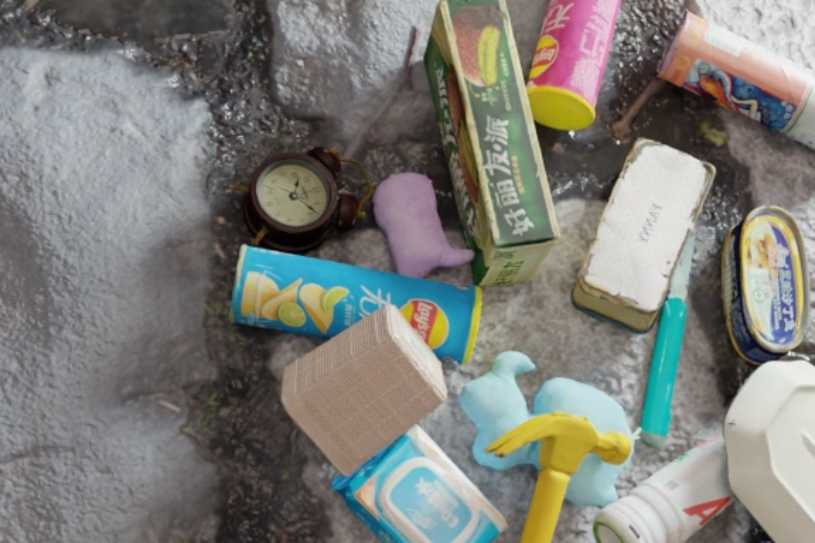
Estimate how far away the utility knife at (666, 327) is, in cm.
123.4
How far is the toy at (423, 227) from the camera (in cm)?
117.9
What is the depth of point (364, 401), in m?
1.046
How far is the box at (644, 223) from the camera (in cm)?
121.8
